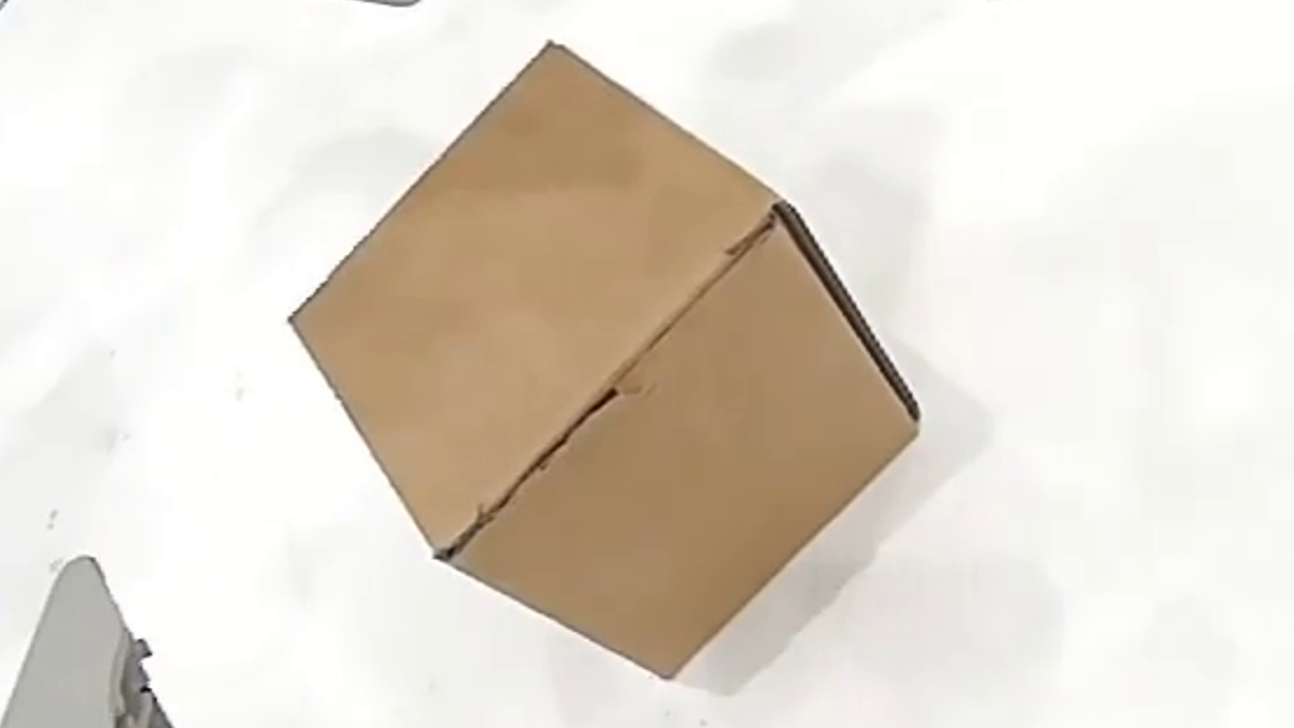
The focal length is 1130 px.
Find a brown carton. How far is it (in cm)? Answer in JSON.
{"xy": [602, 361], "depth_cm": 18.4}
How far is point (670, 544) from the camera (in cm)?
21.8
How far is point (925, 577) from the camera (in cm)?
23.3
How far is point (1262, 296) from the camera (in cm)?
22.1
